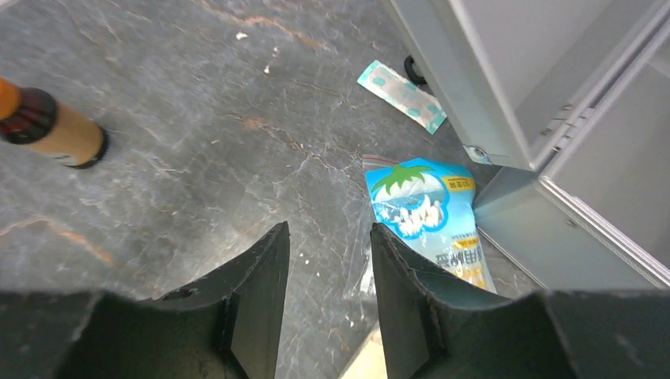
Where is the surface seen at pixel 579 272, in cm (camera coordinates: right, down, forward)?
(16.1, 5.4, 22.1)

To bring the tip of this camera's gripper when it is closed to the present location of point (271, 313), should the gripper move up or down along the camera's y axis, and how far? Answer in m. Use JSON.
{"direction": "down", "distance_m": 0.019}

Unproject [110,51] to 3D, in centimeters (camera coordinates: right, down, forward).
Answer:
(-21.9, -13.6, 33.2)

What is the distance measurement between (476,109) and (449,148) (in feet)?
0.457

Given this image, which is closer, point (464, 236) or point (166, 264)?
point (464, 236)

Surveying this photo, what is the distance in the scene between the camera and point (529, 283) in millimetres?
281

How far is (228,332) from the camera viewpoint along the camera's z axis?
0.200ft

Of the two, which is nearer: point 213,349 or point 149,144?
point 213,349

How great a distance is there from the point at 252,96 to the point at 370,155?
0.409ft

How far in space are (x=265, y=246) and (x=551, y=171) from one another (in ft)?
0.505

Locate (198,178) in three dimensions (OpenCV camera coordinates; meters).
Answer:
(-0.119, -0.011, 0.301)

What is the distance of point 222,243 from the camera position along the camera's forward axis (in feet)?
0.941

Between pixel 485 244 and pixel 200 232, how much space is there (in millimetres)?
242

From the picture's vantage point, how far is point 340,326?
271 mm

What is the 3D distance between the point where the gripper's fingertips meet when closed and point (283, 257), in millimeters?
33

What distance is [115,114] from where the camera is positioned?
315mm

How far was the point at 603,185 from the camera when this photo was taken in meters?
0.288

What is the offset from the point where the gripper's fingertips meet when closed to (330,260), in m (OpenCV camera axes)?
(-0.001, 0.042, 0.134)

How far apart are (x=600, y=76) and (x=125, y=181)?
1.170ft

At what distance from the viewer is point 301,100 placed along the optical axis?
320 mm

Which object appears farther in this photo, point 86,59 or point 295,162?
point 86,59

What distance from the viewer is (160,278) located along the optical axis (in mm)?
280

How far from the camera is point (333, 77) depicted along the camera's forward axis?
0.326 m

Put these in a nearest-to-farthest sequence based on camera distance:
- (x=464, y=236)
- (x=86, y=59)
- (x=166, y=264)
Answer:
(x=464, y=236), (x=166, y=264), (x=86, y=59)

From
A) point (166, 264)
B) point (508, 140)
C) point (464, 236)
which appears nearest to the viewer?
point (508, 140)

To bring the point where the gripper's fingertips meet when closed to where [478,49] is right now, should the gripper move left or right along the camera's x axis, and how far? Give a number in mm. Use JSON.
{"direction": "right", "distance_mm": 64}

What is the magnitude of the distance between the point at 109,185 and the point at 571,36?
377mm
